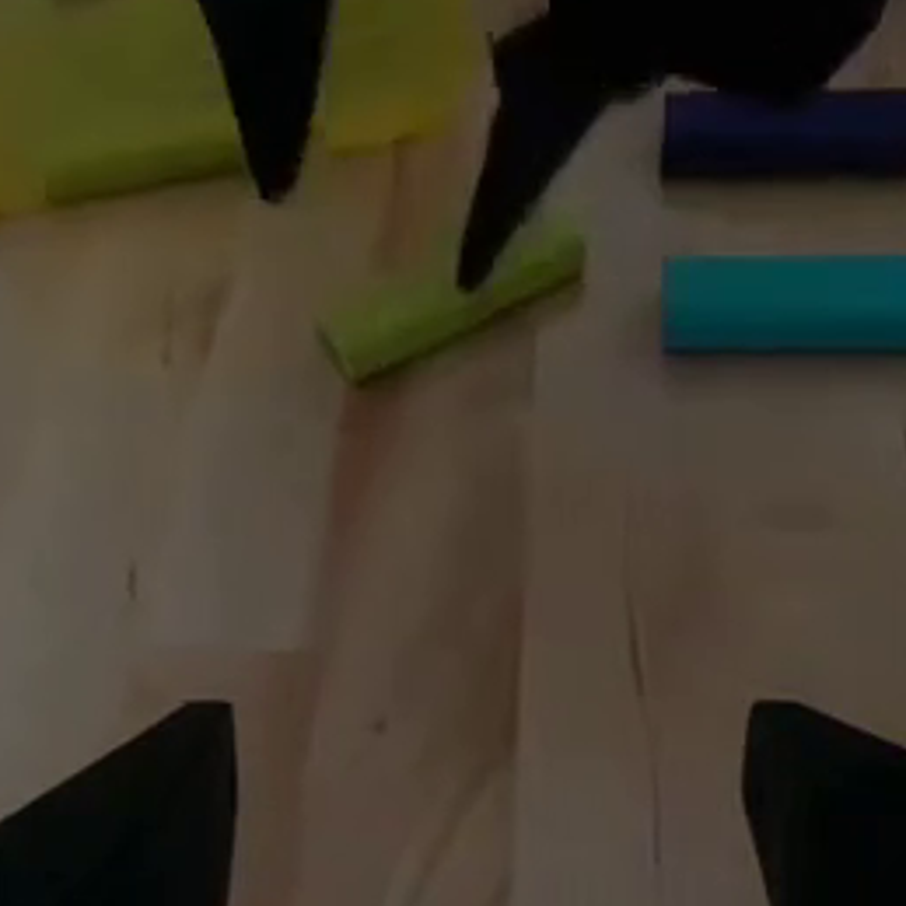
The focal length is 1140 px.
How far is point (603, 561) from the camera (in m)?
0.27
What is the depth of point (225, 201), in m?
0.36
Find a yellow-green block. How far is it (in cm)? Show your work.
Location: (418, 316)
Opposite edges: (333, 356), (577, 234)
Size in pixels = √((577 - 333)² + (356 - 234)²) = 273 px
True size ≈ 7.8 cm
Distance from the camera = focal length × true size / size in pixels = 1140 × 7.8 / 273 = 32.6 cm
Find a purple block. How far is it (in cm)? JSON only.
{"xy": [858, 131], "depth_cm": 32.7}
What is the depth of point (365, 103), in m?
0.36
